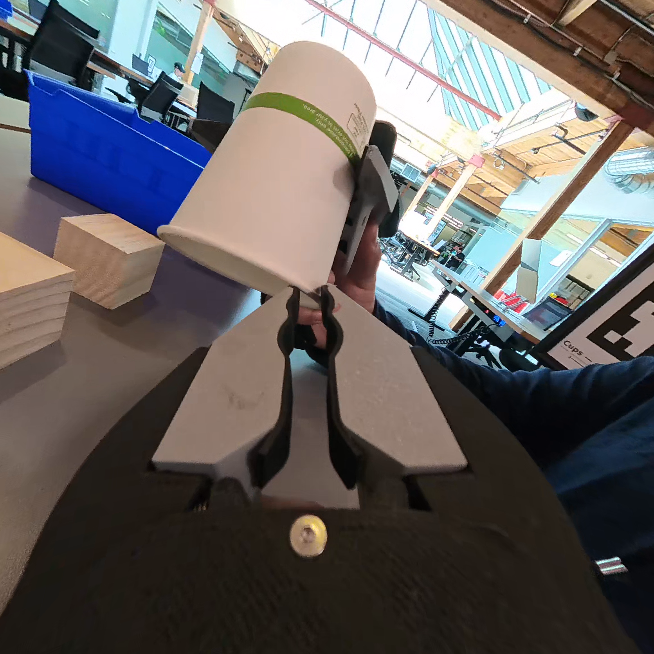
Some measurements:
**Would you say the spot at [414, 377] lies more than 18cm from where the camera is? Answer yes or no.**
No.

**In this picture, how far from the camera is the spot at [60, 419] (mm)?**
About 151mm from the camera.

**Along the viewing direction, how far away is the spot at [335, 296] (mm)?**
It's roughly 121mm from the lens.

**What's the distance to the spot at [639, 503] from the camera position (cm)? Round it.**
That's 27cm.

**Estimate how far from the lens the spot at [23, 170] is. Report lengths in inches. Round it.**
It's about 13in away.

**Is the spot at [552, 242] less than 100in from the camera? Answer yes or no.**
No.

